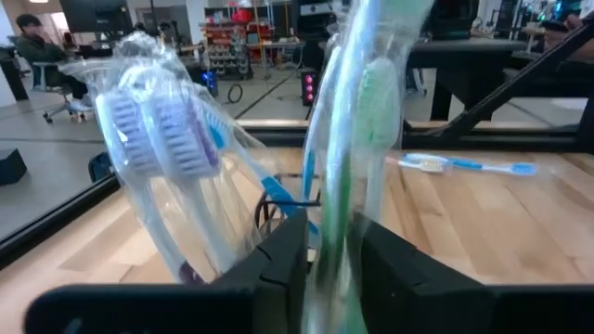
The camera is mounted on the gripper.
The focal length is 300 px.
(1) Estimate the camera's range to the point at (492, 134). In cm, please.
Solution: About 55 cm.
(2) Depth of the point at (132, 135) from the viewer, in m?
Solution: About 0.10 m.
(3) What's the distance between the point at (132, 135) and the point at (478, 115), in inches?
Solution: About 22 in.
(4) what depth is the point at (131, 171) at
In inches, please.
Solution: About 4 in.
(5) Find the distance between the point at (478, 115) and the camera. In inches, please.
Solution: About 20 in.
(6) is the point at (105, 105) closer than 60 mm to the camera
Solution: Nope.
